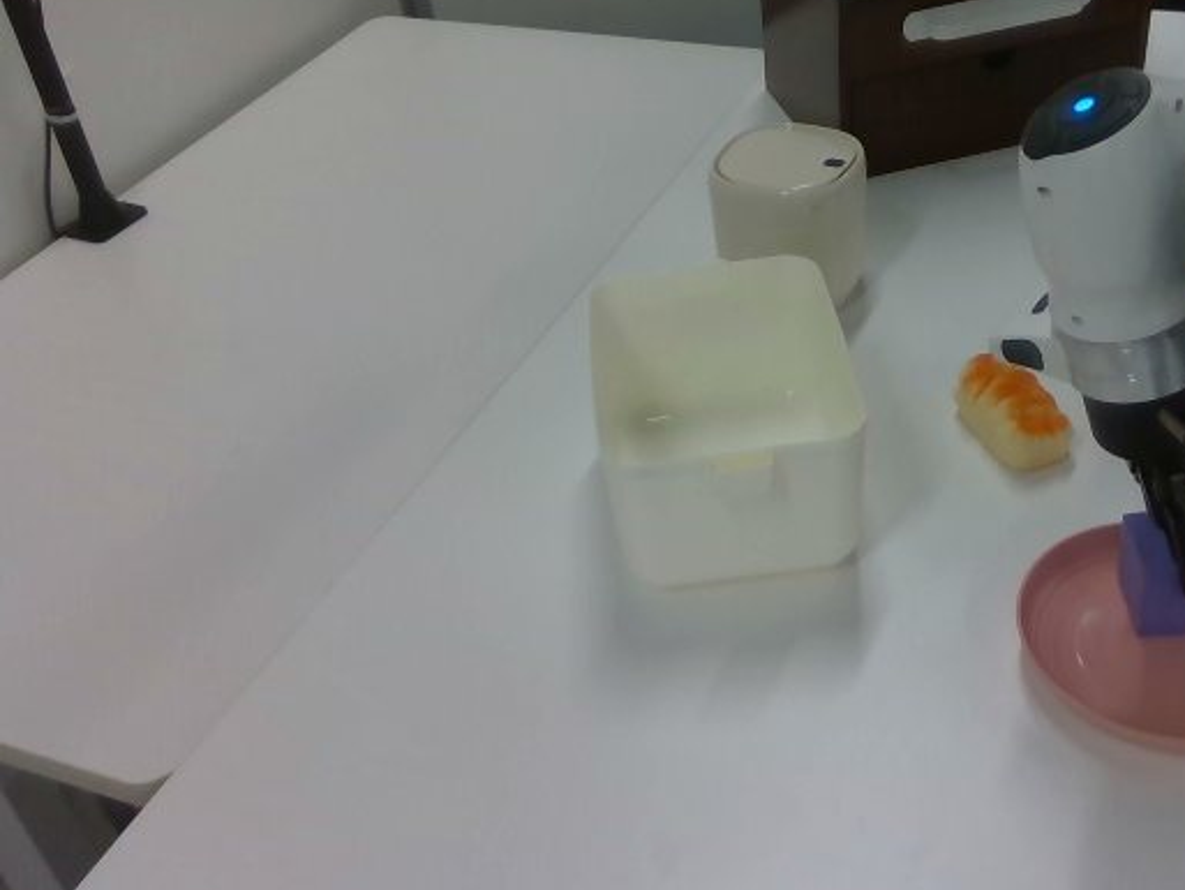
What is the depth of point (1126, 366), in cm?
79.7
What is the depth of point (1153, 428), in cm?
83.3
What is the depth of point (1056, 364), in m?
0.84
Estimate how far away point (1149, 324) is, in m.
0.78
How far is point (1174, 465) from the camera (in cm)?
85.0
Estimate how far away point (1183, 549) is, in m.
0.85
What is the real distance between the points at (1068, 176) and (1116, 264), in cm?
5.8
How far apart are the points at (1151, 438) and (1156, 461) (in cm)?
1.9
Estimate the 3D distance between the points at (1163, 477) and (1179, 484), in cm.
1.1
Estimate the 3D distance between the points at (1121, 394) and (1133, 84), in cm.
18.2
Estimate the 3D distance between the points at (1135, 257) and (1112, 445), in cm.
15.2
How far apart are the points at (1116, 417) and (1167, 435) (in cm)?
3.2
